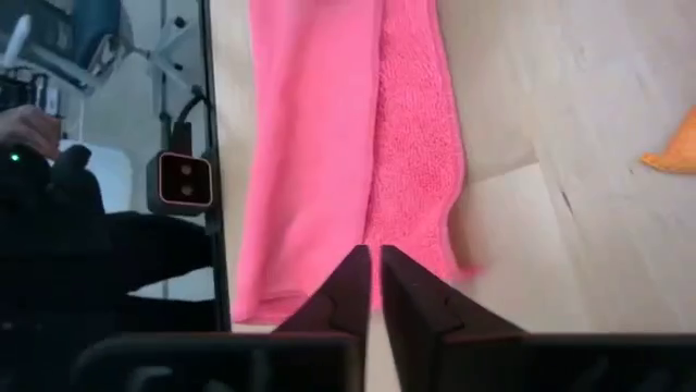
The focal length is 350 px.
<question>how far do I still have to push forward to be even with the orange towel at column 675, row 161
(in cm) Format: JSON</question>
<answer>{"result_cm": 2.8}</answer>
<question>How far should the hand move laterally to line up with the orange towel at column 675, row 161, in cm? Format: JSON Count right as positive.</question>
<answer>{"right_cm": 11.0}</answer>
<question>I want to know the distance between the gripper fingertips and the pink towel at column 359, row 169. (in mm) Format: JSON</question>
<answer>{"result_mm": 109}</answer>
